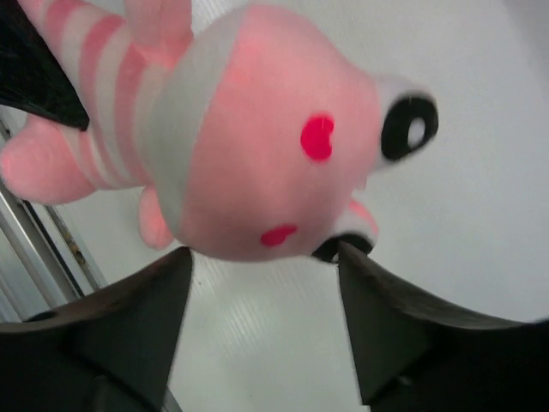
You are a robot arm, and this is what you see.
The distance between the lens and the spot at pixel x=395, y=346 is 76 mm.
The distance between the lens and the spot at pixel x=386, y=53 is 309 mm.
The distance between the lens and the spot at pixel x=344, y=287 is 133 mm.
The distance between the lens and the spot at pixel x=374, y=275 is 102 mm.
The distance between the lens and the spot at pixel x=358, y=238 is 159 mm.
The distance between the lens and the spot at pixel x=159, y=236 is 176 mm.
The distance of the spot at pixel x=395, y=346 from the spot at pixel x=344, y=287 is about 57 mm.
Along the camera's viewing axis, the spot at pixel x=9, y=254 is 313 mm out.
